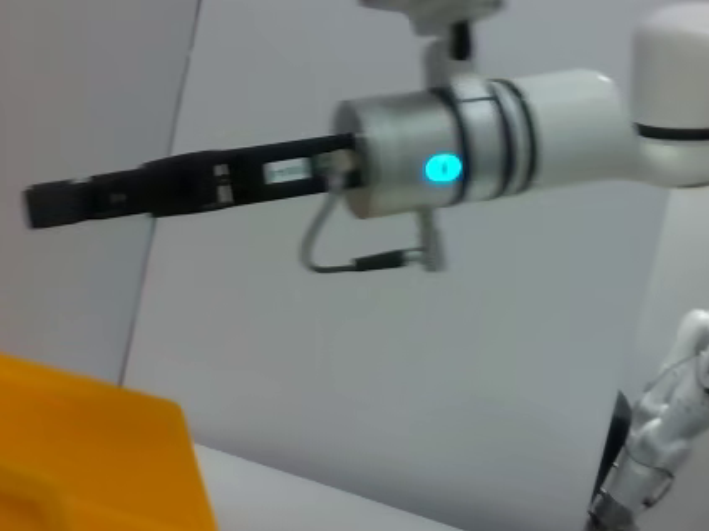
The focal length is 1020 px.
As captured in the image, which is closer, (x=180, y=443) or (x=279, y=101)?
(x=180, y=443)

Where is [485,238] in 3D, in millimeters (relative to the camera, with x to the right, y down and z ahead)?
(104, -21, 824)

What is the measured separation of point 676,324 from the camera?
7.889ft

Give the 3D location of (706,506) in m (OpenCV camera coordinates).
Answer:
(0.804, 0.555, 2.422)

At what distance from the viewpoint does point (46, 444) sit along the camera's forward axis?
1.675ft

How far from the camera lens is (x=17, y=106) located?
626 millimetres

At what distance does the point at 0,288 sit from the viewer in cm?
65.8

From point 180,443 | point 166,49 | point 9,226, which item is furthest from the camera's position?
point 166,49

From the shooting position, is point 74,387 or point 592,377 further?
point 592,377

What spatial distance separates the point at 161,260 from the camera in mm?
861

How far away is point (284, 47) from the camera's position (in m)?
0.835

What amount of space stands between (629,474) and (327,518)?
4.013 ft

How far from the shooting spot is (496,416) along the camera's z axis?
32.80 inches

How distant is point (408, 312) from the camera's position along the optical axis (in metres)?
0.836

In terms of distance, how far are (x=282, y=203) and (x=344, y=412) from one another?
182 millimetres

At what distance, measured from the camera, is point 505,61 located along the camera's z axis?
816 millimetres

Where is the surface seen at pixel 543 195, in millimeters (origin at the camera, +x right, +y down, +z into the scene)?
(148, -56, 817)

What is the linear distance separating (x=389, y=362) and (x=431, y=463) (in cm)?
8.9

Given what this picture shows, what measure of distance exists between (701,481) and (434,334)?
1.804 meters

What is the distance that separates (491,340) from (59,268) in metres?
0.343

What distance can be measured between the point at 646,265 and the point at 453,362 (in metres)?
0.167

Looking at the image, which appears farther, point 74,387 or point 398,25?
point 398,25

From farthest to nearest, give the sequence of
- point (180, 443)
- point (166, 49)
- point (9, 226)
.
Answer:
point (166, 49) → point (9, 226) → point (180, 443)
